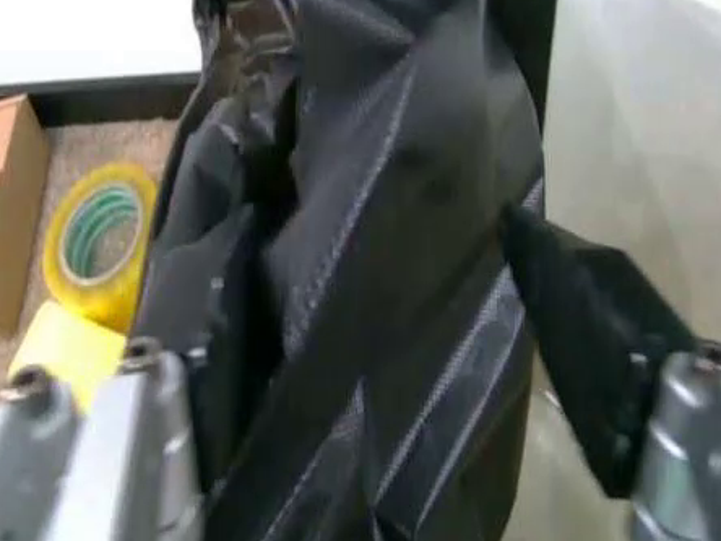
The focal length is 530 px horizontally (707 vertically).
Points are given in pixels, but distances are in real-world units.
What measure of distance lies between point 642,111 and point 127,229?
1.480 feet

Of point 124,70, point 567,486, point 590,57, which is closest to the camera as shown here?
point 590,57

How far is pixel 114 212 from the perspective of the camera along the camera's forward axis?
50.9 centimetres

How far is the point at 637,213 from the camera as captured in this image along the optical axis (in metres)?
0.250

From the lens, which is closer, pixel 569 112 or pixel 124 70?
pixel 569 112

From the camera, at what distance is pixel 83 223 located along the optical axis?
19.72 inches

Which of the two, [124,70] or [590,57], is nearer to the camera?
[590,57]

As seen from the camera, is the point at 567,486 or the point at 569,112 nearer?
the point at 569,112

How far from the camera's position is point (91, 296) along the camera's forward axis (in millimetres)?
461

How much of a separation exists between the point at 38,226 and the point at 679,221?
22.68 inches

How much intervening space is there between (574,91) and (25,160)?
0.544m

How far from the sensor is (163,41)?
0.492 m

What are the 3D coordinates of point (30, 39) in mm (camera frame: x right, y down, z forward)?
(-338, -176, 509)

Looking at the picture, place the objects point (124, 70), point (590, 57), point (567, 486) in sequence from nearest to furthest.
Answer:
point (590, 57), point (567, 486), point (124, 70)

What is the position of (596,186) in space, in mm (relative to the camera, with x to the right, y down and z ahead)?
(113, -31, 260)

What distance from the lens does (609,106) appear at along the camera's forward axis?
0.238 m

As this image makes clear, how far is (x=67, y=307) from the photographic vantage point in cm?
46.3

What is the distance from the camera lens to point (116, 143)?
57.2 cm

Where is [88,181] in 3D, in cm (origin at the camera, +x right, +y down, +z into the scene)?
(-27.1, -6.6, 50.6)

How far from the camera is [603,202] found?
26.0 centimetres

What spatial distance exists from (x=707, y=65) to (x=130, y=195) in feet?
1.511

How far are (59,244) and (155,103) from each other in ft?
0.495

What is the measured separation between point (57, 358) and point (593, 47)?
1.463ft
